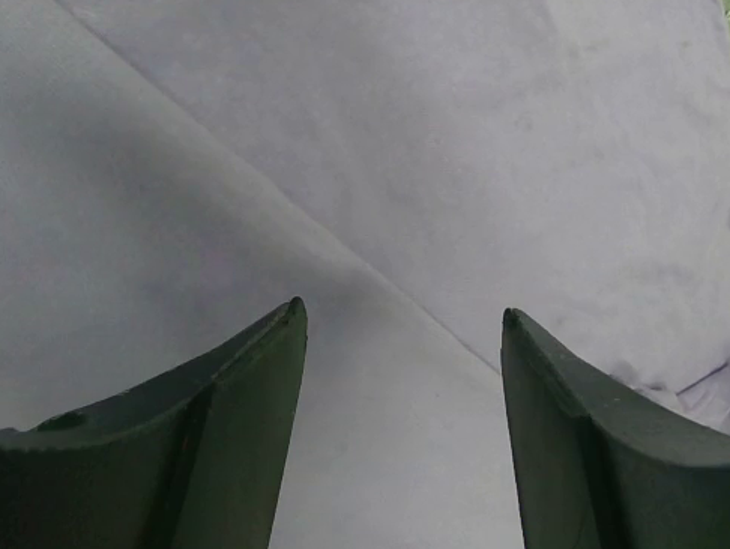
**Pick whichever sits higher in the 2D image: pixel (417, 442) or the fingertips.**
the fingertips

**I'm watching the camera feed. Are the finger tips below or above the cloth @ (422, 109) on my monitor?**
below

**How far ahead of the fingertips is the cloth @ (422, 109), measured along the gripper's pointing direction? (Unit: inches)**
3.9

